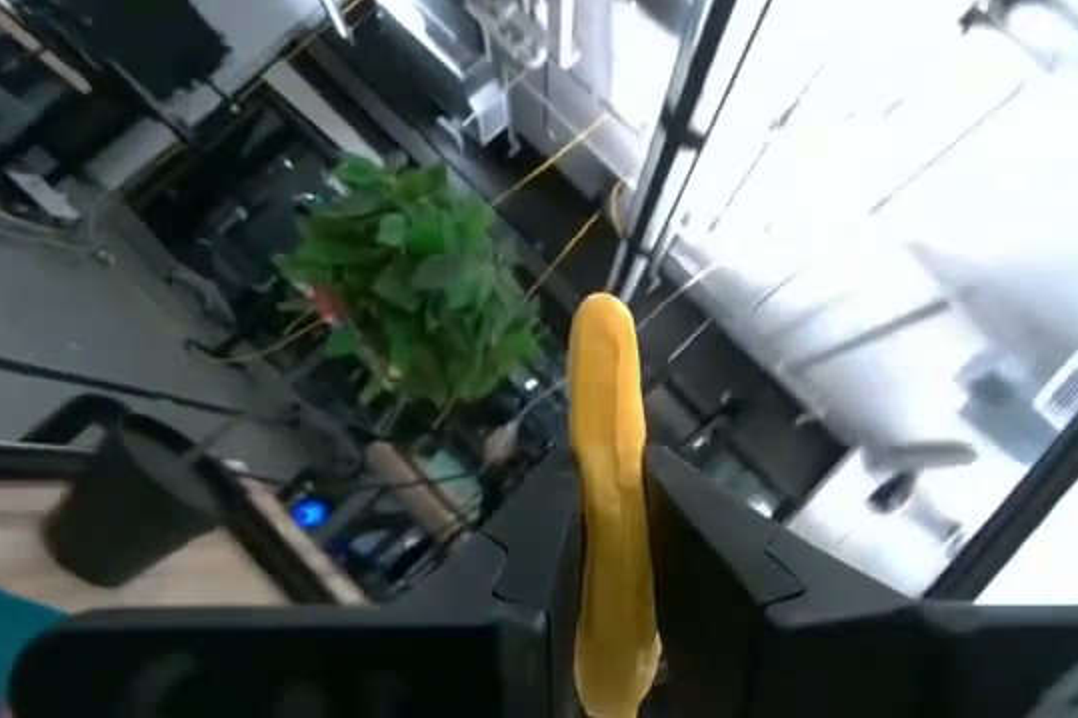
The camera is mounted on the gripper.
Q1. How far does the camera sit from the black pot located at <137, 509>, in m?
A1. Estimated at 0.486 meters.

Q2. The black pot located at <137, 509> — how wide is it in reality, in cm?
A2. Probably around 9.3 centimeters.

